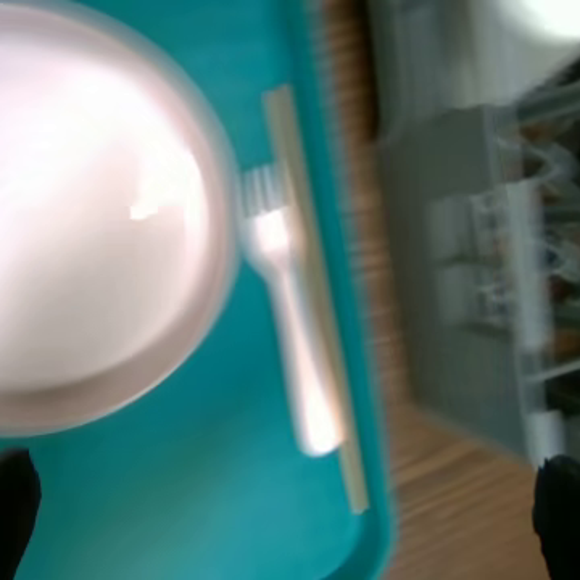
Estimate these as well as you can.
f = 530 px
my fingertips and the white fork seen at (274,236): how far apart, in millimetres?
189
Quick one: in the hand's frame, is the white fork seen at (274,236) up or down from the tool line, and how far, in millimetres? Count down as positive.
22
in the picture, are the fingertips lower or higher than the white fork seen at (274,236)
lower
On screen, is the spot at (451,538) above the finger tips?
no
